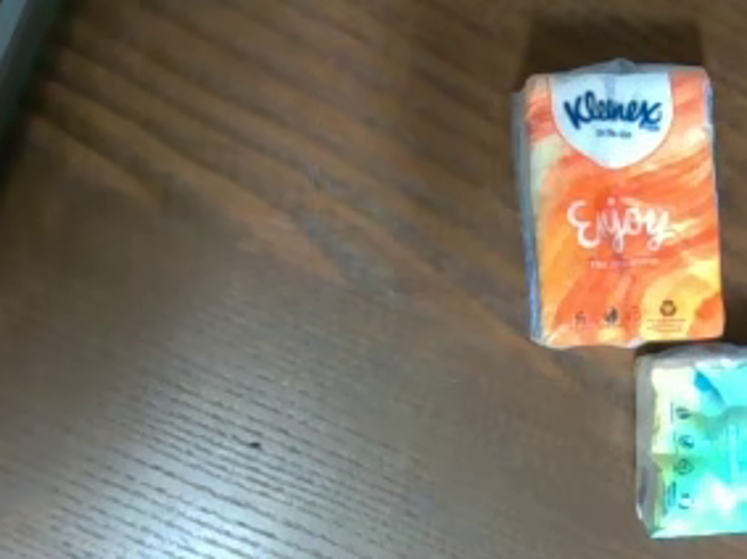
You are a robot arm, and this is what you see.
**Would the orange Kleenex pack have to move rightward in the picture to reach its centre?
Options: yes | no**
no

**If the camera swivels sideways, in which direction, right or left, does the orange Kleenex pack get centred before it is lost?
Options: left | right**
right

